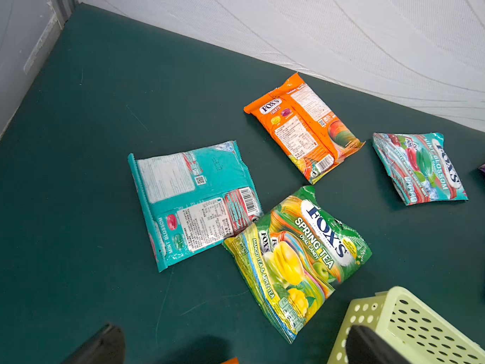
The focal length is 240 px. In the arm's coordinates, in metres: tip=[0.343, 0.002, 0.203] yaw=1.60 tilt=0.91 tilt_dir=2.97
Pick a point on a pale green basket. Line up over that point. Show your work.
Pale green basket: at (442, 353)
Spot straight below the gripper: (195, 325)
Offset right in the image ≈ 0.284 m
Offset up in the image ≈ -0.031 m
Image right, in the arm's axes = (cos(yaw), sin(yaw)) = (cos(1.60), sin(1.60)) = (-0.029, 1.000)
Image up, in the arm's axes = (-sin(yaw), cos(yaw)) = (-1.000, -0.029)
Move = offset right × image right + offset up × image up = 0.284 × (-0.029, 1.000) + (-0.031) × (-1.000, -0.029) = (0.023, 0.285) m
Goal = tip + move = (0.343, 0.002) + (0.023, 0.285) = (0.366, 0.287) m
Distance to move = √(0.023² + 0.285²) = 0.286 m
Lined up already (within 0.02 m)? 0.286 ≥ 0.02, so no
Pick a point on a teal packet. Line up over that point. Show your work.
Teal packet: at (198, 199)
Spot straight below the gripper: (195, 325)
Offset right in the image ≈ -0.006 m
Offset up in the image ≈ 0.133 m
Image right, in the arm's axes = (cos(yaw), sin(yaw)) = (cos(1.60), sin(1.60)) = (-0.029, 1.000)
Image up, in the arm's axes = (-sin(yaw), cos(yaw)) = (-1.000, -0.029)
Move = offset right × image right + offset up × image up = -0.006 × (-0.029, 1.000) + 0.133 × (-1.000, -0.029) = (-0.133, -0.010) m
Goal = tip + move = (0.343, 0.002) + (-0.133, -0.010) = (0.210, -0.008) m
Distance to move = √((-0.133)² + (-0.010)²) = 0.133 m
Lined up already (within 0.02 m)? 0.133 ≥ 0.02, so no
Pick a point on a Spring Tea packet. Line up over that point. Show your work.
Spring Tea packet: at (299, 252)
Spot straight below the gripper: (195, 325)
Offset right in the image ≈ 0.126 m
Offset up in the image ≈ 0.078 m
Image right, in the arm's axes = (cos(yaw), sin(yaw)) = (cos(1.60), sin(1.60)) = (-0.029, 1.000)
Image up, in the arm's axes = (-sin(yaw), cos(yaw)) = (-1.000, -0.029)
Move = offset right × image right + offset up × image up = 0.126 × (-0.029, 1.000) + 0.078 × (-1.000, -0.029) = (-0.082, 0.124) m
Goal = tip + move = (0.343, 0.002) + (-0.082, 0.124) = (0.261, 0.126) m
Distance to move = √((-0.082)² + 0.124²) = 0.149 m
Lined up already (within 0.02 m)? 0.149 ≥ 0.02, so no
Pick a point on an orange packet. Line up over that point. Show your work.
Orange packet: at (311, 134)
Spot straight below the gripper: (195, 325)
Offset right in the image ≈ 0.167 m
Offset up in the image ≈ 0.257 m
Image right, in the arm's axes = (cos(yaw), sin(yaw)) = (cos(1.60), sin(1.60)) = (-0.029, 1.000)
Image up, in the arm's axes = (-sin(yaw), cos(yaw)) = (-1.000, -0.029)
Move = offset right × image right + offset up × image up = 0.167 × (-0.029, 1.000) + 0.257 × (-1.000, -0.029) = (-0.262, 0.160) m
Goal = tip + move = (0.343, 0.002) + (-0.262, 0.160) = (0.081, 0.162) m
Distance to move = √((-0.262)² + 0.160²) = 0.307 m
Lined up already (within 0.02 m)? 0.307 ≥ 0.02, so no
